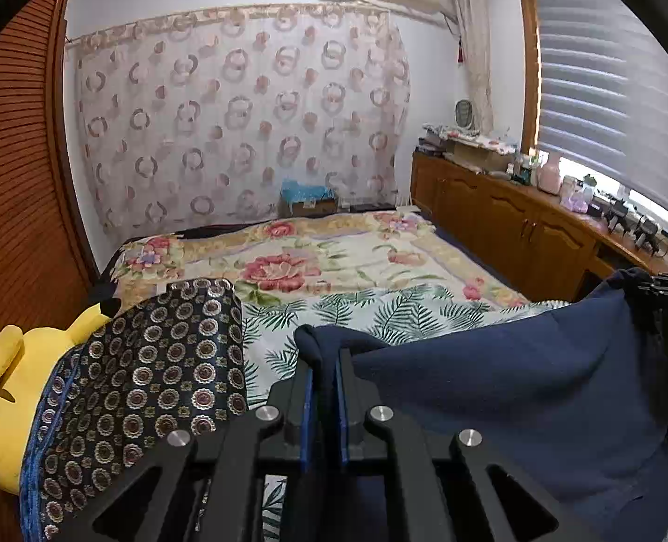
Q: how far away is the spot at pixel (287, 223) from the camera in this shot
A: 127.0 centimeters.
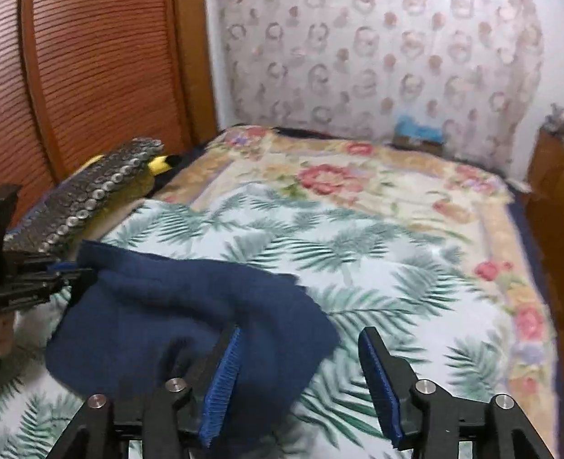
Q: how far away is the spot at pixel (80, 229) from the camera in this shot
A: 33.7 centimeters.
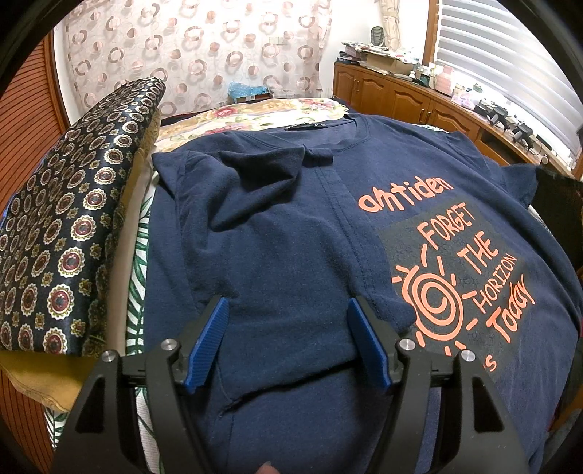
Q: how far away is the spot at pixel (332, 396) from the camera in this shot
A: 8.9 centimeters.
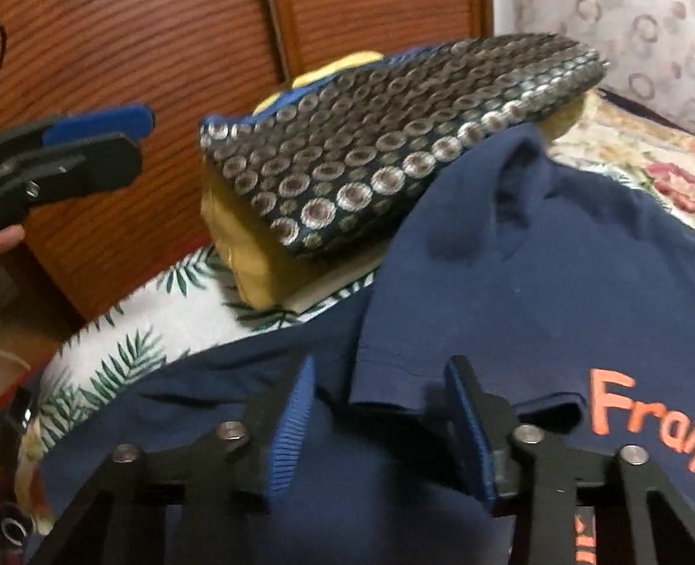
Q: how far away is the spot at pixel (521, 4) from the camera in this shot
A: 141.4 centimeters.
